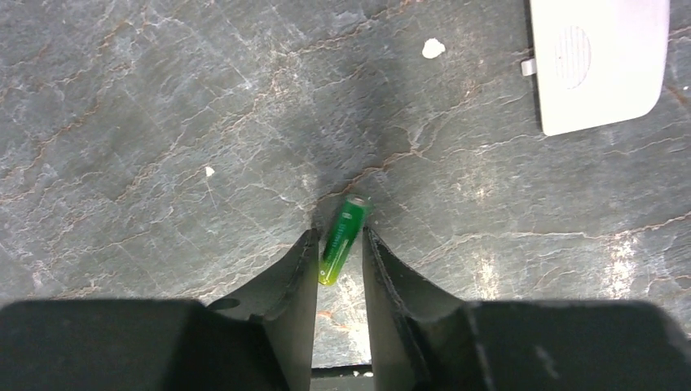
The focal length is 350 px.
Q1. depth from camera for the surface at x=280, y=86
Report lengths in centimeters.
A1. Looks like 12.7cm.

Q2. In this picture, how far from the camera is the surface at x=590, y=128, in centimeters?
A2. That's 12.3cm.

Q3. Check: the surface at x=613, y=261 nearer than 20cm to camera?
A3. yep

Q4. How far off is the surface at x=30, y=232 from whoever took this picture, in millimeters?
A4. Maybe 172mm.

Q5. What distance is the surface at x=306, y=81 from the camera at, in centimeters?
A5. Somewhere near 12.5cm.

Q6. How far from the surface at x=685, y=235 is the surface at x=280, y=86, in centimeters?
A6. About 16.7cm, straight-line.

